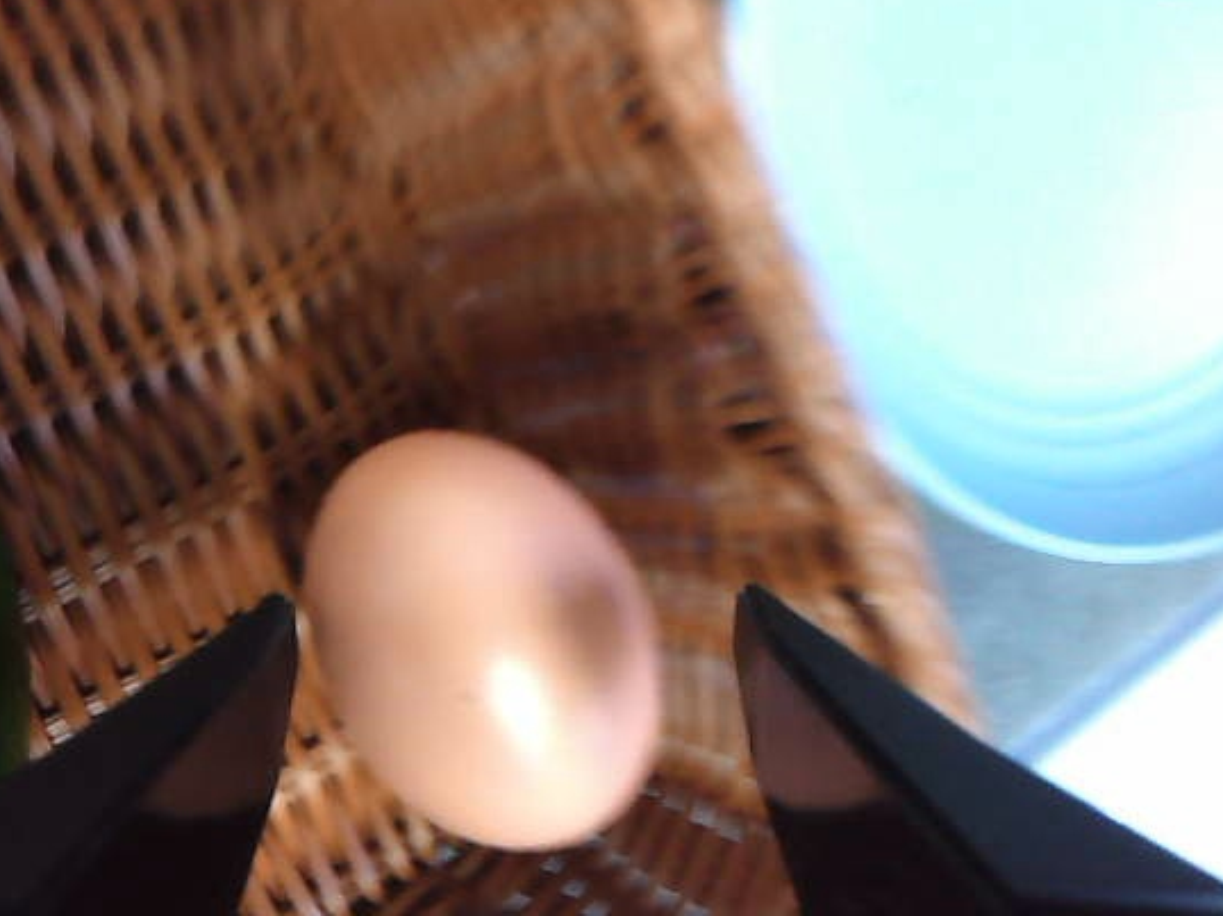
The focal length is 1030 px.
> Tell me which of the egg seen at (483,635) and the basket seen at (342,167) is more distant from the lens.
The basket.
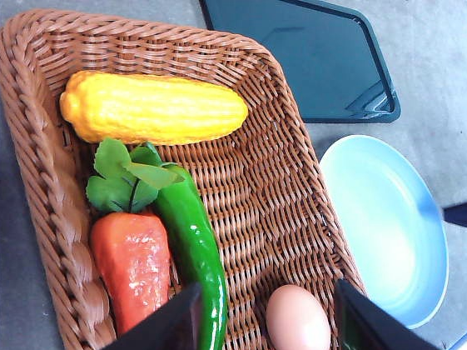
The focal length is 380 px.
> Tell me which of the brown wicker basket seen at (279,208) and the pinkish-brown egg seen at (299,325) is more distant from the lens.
The brown wicker basket.
